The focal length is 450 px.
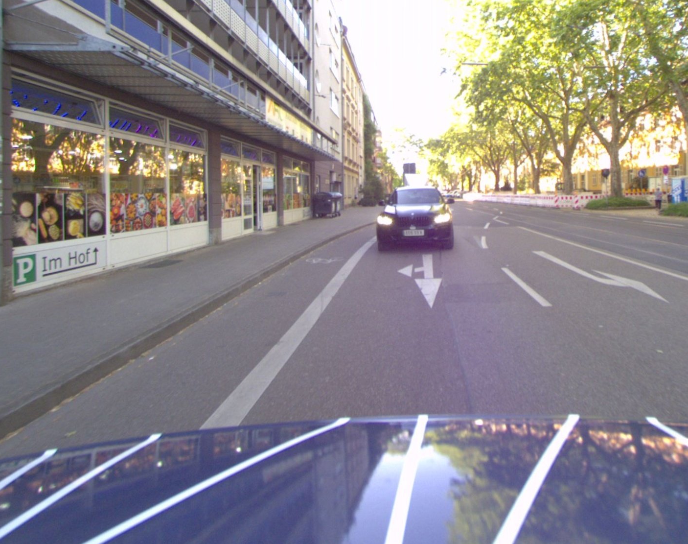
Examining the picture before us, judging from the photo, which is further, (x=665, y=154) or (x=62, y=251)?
(x=665, y=154)

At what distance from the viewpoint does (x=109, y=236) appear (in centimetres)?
861

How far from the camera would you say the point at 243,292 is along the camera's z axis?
788cm

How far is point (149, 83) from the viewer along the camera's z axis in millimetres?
6922

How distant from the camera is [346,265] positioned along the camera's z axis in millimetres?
10605

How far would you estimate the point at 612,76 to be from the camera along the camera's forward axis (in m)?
25.1

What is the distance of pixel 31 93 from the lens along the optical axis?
686cm

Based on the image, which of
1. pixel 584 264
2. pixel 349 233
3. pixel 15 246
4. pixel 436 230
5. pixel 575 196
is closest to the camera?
pixel 15 246

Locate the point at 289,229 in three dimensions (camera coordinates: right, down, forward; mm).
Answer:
(-1927, -1747, 18274)

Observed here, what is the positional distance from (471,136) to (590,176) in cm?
1862

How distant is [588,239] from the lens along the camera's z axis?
1279cm

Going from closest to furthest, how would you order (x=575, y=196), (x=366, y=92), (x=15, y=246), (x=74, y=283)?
1. (x=15, y=246)
2. (x=74, y=283)
3. (x=575, y=196)
4. (x=366, y=92)

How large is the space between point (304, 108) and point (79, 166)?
1158 centimetres

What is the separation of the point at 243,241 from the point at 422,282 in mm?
7660

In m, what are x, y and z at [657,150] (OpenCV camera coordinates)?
(34.06, -12.64, 41.53)

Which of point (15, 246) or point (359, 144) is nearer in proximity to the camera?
point (15, 246)

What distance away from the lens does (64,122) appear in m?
8.63

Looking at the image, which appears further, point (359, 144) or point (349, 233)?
point (359, 144)

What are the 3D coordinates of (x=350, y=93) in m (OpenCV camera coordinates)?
(0.80, -16.75, 40.40)

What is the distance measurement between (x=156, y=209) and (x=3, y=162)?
3.70 meters

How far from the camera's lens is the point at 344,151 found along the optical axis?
35944 mm

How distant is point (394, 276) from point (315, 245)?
202 inches

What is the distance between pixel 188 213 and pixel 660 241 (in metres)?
12.8
